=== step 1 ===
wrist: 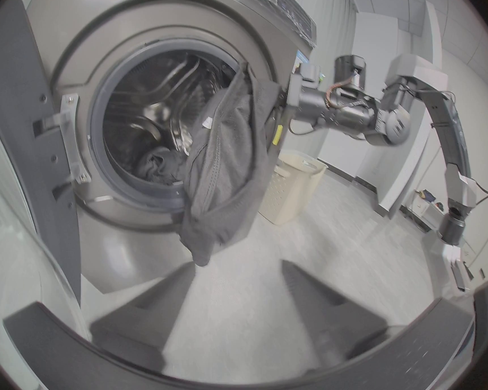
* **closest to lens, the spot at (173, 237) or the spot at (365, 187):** The spot at (173, 237)
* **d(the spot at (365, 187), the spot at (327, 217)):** 182.0cm
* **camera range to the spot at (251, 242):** 66.3cm
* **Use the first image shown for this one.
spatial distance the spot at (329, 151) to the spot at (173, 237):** 257.4cm
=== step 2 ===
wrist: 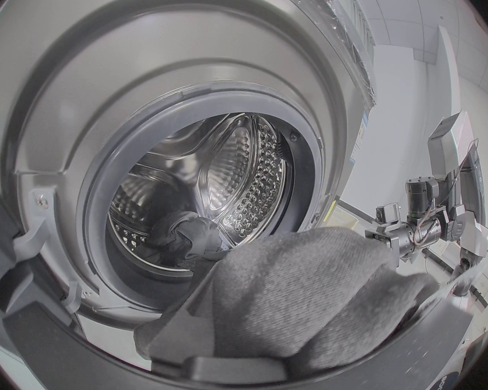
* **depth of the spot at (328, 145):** 19.4cm
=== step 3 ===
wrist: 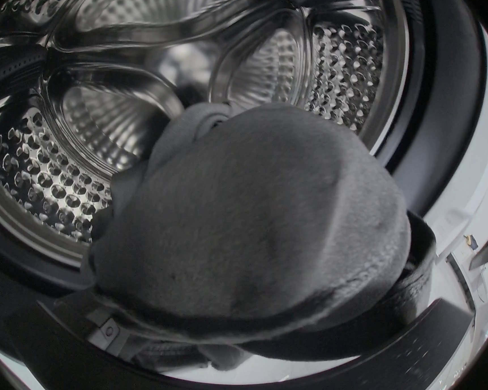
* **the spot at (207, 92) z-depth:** 18.3cm
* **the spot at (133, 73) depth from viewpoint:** 12.7cm
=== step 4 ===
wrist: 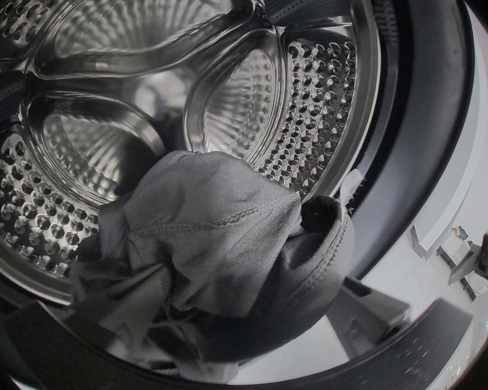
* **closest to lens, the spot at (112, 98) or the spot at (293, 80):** The spot at (112, 98)
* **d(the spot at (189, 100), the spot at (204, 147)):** 8.3cm
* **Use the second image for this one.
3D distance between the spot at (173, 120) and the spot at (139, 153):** 2.8cm
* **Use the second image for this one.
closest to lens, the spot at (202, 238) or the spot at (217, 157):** The spot at (202, 238)
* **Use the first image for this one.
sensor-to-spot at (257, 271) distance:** 54.5cm
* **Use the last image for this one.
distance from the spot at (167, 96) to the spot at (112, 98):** 7.9cm
